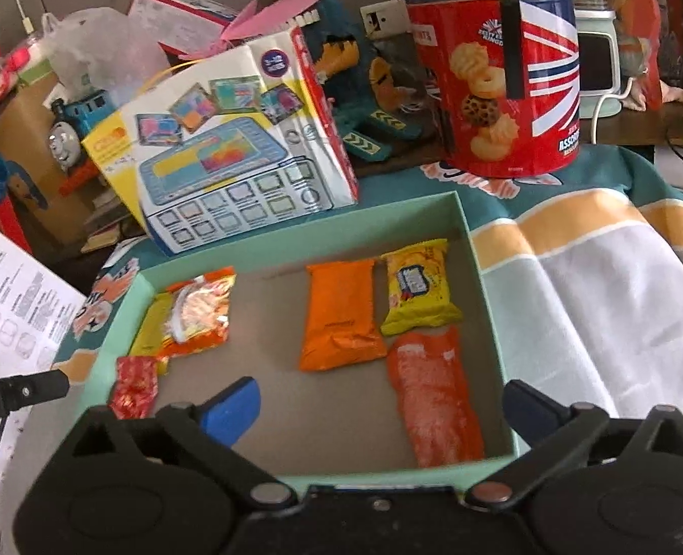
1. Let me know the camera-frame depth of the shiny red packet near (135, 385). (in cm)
33.7 centimeters
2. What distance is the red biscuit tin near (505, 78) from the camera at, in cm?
30.4 centimeters
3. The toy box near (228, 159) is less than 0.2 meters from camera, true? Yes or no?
no
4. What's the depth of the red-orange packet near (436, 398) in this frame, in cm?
24.0 centimeters
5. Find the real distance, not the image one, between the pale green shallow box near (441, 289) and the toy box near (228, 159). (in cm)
29.1 centimeters
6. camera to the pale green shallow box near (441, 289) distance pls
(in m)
0.294 meters
